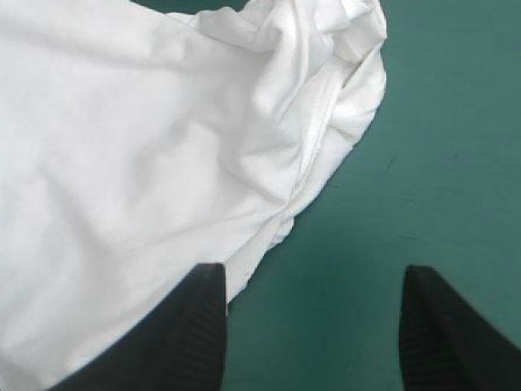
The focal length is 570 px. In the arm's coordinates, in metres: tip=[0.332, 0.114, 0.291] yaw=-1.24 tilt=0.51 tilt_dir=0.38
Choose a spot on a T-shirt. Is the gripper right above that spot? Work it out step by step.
T-shirt: at (326, 7)
Spot straight below the gripper: (315, 265)
Offset right in the picture ≈ 0.003 m
Offset up in the picture ≈ 0.143 m
Picture right, in the arm's axes = (cos(yaw), sin(yaw)) = (cos(-1.24), sin(-1.24)) = (0.325, -0.946)
Picture up, in the arm's axes = (-sin(yaw), cos(yaw)) = (0.946, 0.325)
Move = offset right * picture right + offset up * picture up = 0.003 * (0.325, -0.946) + 0.143 * (0.946, 0.325) = (0.136, 0.044) m
Target = tip + move = (0.332, 0.114) + (0.136, 0.044) = (0.468, 0.158) m
Length of the move = sqrt(0.136^2 + 0.044^2) = 0.143 m
Lined up (within 0.02 m)? 0.143 >= 0.02, so no
